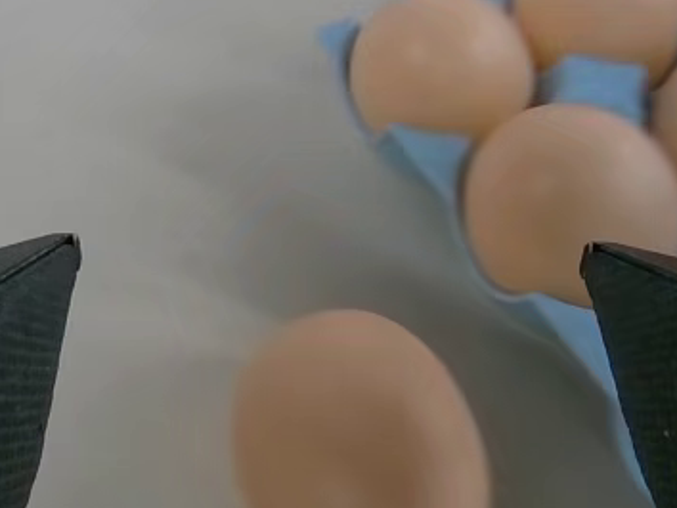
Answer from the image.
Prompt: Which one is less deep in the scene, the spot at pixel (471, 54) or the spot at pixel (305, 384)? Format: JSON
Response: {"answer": "spot at pixel (305, 384)"}

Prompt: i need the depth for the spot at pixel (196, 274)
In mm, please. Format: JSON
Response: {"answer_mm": 166}

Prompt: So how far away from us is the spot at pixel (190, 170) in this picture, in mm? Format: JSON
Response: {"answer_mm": 185}

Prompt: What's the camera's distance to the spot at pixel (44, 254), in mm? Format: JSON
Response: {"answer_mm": 89}

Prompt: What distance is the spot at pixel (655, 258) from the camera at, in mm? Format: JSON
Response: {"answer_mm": 94}

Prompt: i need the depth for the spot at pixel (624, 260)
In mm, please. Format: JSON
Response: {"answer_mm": 97}

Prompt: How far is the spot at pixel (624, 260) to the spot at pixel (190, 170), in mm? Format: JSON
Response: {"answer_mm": 116}

